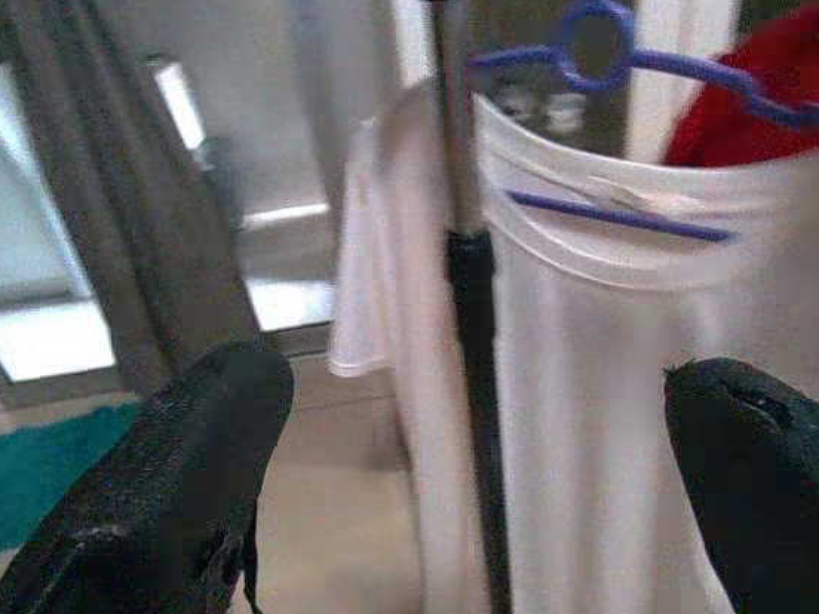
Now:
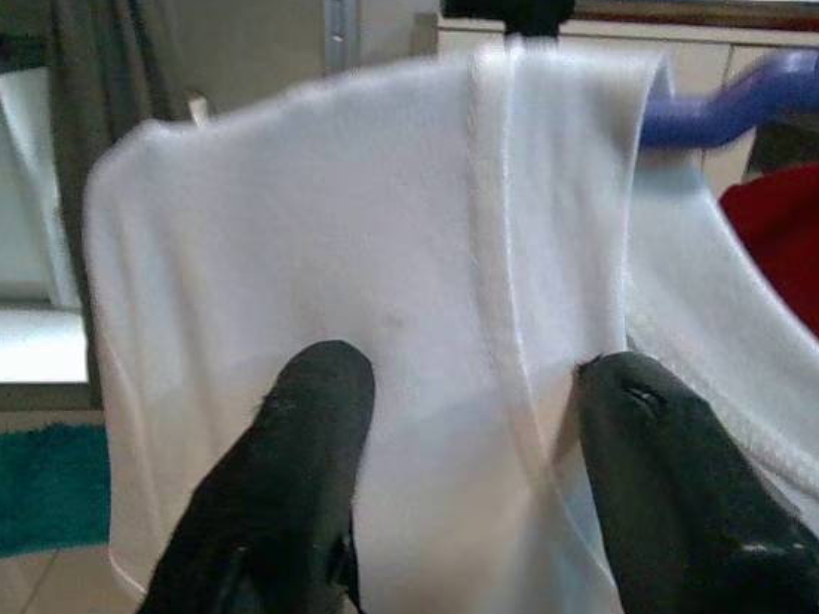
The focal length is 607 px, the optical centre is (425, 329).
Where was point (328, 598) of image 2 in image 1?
on the gripper
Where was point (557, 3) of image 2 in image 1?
out of view
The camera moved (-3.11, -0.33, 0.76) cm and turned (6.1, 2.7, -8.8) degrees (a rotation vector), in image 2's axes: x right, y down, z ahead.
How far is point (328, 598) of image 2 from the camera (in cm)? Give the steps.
Match in image 1: it moves with the camera, so can't triangulate
Estimated depth ≈ 6.8 cm
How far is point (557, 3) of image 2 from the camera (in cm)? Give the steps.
Match in image 1: out of view, so can't triangulate
Estimated depth ≈ 26.6 cm
